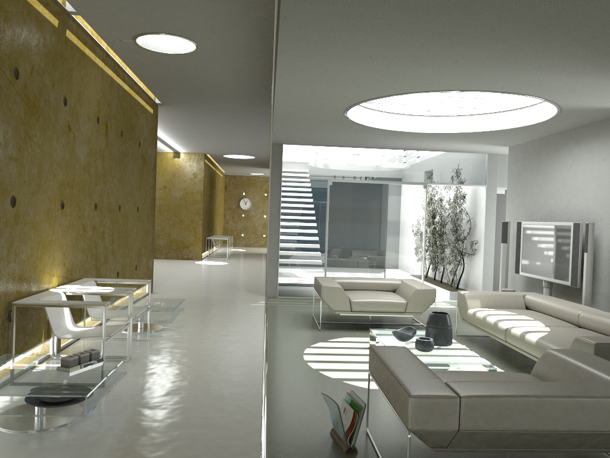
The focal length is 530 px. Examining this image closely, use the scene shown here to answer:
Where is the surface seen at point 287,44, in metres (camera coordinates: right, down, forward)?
(-0.13, -1.39, 3.97)

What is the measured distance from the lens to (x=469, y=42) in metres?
3.79

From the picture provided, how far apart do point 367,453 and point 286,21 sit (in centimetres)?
279

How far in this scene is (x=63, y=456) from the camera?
300cm

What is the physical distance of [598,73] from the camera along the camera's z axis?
4.43 meters

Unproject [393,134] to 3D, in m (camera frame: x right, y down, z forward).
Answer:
(1.32, -1.41, 7.88)

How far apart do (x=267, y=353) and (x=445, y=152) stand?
5663 mm

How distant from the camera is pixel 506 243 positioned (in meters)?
8.16

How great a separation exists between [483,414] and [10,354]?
11.1 feet

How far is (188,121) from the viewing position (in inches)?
425

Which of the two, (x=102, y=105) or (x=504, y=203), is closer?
(x=102, y=105)

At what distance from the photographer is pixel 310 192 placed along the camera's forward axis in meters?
9.34

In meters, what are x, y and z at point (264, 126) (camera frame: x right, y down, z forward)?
(-0.84, -2.15, 11.03)

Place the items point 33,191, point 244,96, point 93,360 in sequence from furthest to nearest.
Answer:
1. point 244,96
2. point 33,191
3. point 93,360

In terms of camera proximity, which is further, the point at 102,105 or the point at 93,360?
the point at 102,105

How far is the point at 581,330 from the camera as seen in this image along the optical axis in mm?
5070

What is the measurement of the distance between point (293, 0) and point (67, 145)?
309cm

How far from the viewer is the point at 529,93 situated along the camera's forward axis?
519 cm

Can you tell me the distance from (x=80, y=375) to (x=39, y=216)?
1743 mm

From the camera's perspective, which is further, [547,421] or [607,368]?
[607,368]

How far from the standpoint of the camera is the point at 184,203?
1622 cm

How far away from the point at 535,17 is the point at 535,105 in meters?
3.64

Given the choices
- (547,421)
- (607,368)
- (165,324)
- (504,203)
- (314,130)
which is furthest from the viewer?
(504,203)
